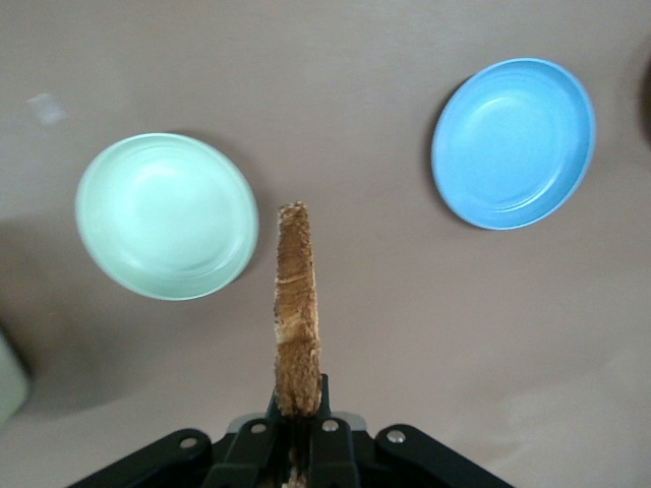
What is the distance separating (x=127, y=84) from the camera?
42.6cm

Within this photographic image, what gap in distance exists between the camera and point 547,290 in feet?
1.819

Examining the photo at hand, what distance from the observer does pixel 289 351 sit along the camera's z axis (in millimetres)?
133

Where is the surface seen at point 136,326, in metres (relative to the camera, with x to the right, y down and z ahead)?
(-0.253, 0.103, 0.517)

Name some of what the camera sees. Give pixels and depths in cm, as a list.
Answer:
- toast slice (296, 316): 13.9 cm

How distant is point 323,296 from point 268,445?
16.50 inches

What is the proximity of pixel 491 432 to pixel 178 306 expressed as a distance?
20.55 inches

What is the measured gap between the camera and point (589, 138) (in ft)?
1.544

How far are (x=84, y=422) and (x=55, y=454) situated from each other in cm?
7.4

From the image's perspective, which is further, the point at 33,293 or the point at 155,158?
the point at 33,293

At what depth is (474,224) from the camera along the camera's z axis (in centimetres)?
48.6

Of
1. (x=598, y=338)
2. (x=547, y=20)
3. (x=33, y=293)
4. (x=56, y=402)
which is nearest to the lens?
(x=547, y=20)

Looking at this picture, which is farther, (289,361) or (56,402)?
(56,402)

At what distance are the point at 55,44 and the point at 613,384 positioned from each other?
2.883ft

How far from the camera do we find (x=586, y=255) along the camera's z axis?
1.778 feet

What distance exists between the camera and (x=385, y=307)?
54.0 cm

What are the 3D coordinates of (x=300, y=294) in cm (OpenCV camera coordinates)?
(-1.0, 1.7, 14.4)

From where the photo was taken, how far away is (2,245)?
0.468 metres
